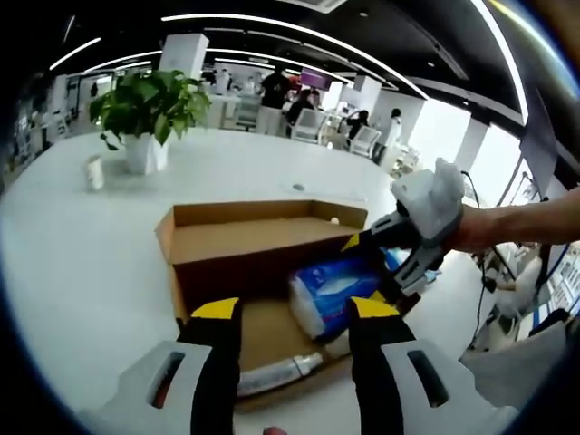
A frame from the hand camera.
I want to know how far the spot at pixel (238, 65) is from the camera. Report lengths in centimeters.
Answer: 456.0 cm
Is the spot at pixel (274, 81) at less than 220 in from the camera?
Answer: Yes
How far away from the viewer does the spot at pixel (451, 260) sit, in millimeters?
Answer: 488 mm
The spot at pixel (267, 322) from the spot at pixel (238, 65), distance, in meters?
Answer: 6.867 m
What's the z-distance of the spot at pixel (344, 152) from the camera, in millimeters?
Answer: 1159 mm
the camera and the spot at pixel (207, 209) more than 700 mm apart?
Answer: No
